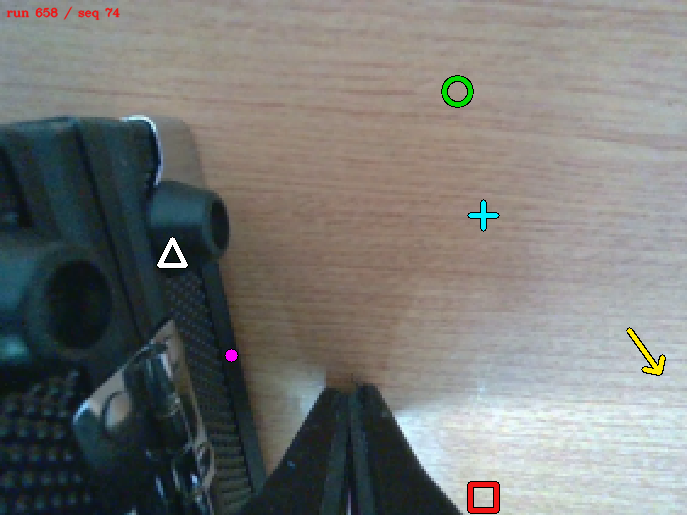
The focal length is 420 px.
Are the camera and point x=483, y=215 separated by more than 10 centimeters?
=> No
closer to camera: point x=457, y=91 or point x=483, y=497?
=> Point x=457, y=91 is the nearer one.
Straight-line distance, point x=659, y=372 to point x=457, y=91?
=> The distance is about 7.2 centimeters.
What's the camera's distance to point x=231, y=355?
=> That's 8.5 centimeters.
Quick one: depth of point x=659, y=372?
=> About 8.7 centimeters from the camera.
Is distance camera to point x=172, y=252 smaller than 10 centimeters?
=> Yes
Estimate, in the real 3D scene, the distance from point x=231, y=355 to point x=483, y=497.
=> About 7.1 centimeters.
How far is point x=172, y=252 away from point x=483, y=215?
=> Approximately 5.5 centimeters.
